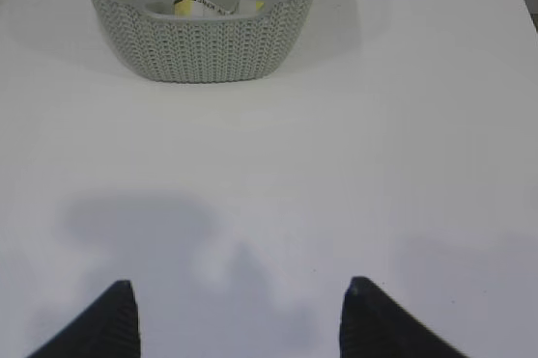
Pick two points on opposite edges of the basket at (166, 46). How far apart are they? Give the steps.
Physical size ≈ 12.9 cm
Edges: (105, 31), (299, 31)
Apparent size = 299 − 105 = 194 px
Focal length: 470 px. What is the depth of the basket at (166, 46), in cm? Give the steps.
Distance from the camera = focal length × physical size / apparent size = 470 × 12.9 / 194 = 31.3 cm
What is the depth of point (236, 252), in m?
0.301
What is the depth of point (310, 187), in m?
0.323
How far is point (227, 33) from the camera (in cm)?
29.9
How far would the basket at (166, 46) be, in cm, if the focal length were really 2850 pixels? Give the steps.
Distance from the camera = focal length × physical size / apparent size = 2850 × 12.9 / 194 = 189.5 cm
